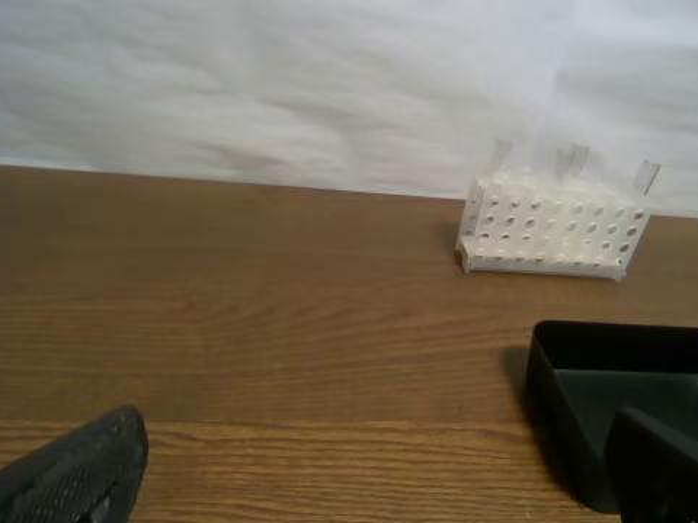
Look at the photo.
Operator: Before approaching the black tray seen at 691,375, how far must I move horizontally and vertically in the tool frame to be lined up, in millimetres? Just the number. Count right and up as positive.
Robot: (+253, -177)
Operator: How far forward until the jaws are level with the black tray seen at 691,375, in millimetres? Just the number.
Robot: 237
